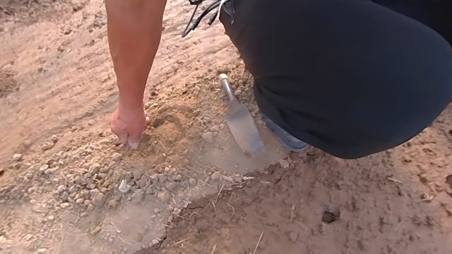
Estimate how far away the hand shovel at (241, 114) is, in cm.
58.6
